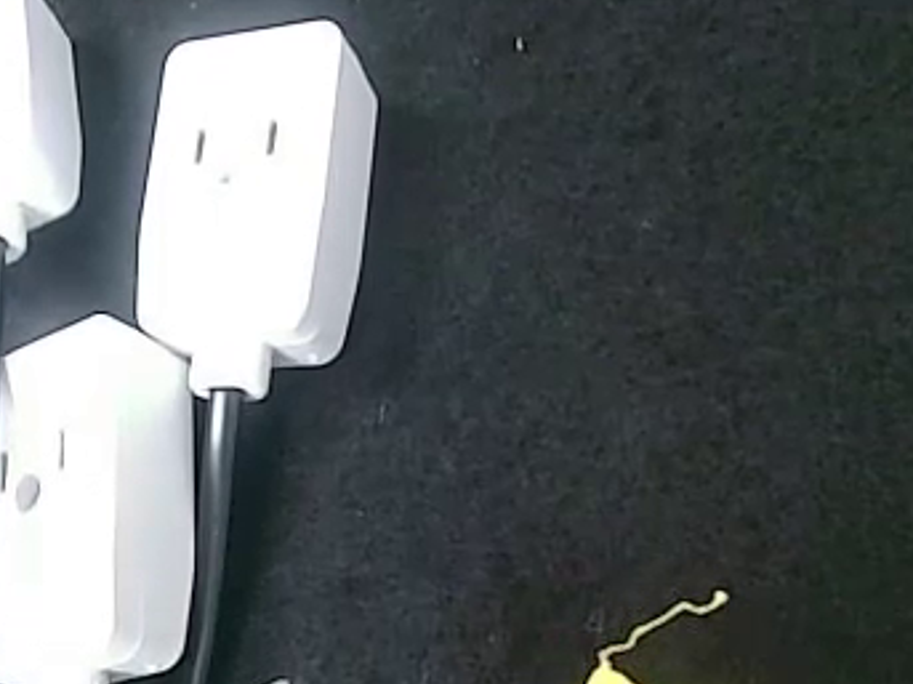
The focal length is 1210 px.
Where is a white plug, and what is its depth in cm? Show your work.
Location: (267, 113)
Endpoints: (233, 388), (275, 28)
Size in the image = √((275 - 233)² + (388 - 28)²) = 362 px
True size ≈ 5.4 cm
Depth = focal length × true size / size in the image = 1210 × 5.4 / 362 = 18.0 cm
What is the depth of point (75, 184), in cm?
19.7
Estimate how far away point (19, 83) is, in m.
0.191
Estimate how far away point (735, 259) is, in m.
0.168
